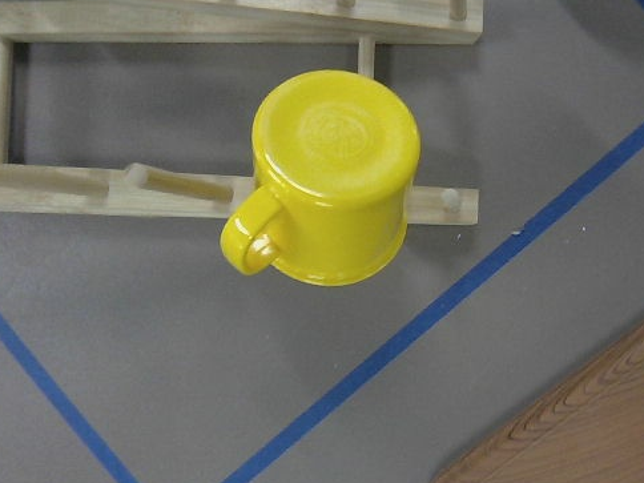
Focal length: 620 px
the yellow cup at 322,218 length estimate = 0.094 metres.
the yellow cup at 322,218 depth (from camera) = 0.239 metres.
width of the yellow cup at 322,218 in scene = 0.059 metres.
